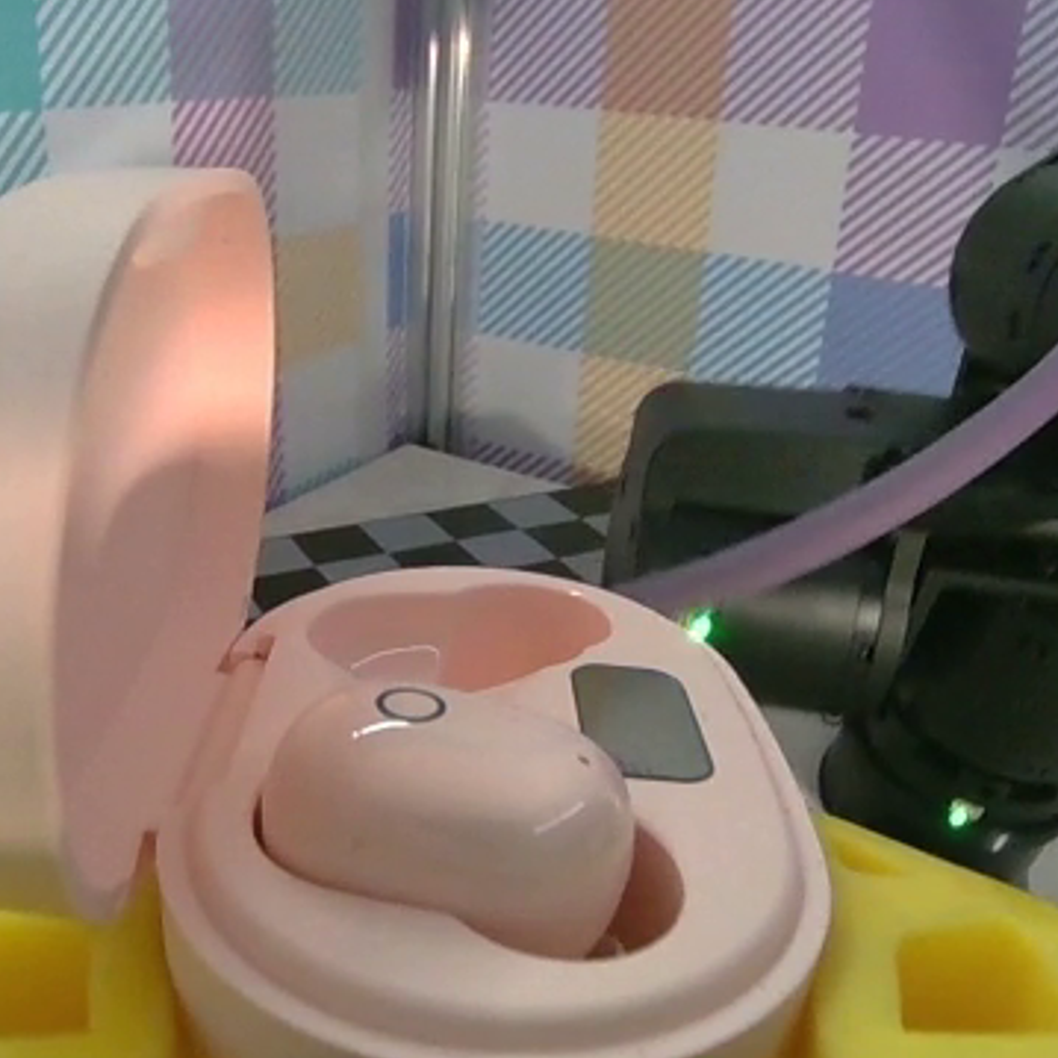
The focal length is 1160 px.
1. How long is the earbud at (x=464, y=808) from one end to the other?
2.0 centimeters
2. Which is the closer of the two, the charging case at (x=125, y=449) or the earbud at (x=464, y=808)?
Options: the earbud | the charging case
the earbud
